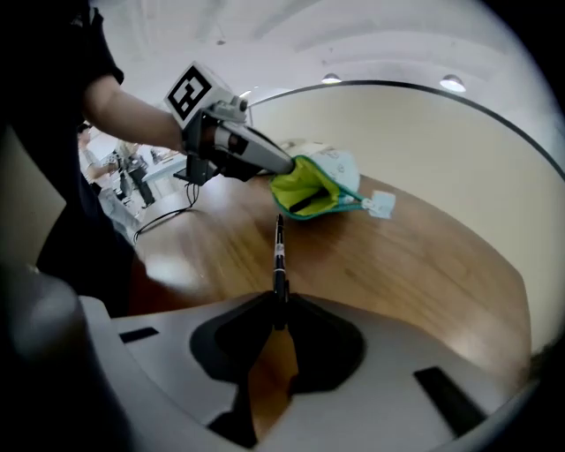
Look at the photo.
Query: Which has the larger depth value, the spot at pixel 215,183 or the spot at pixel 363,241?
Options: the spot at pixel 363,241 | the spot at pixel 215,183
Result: the spot at pixel 215,183
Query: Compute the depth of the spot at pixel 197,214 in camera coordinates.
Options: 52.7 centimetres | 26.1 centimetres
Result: 26.1 centimetres
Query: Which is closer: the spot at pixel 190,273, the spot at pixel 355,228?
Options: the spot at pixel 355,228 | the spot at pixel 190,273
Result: the spot at pixel 190,273
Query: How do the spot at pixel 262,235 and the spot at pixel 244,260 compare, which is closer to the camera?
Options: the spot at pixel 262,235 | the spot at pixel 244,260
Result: the spot at pixel 244,260
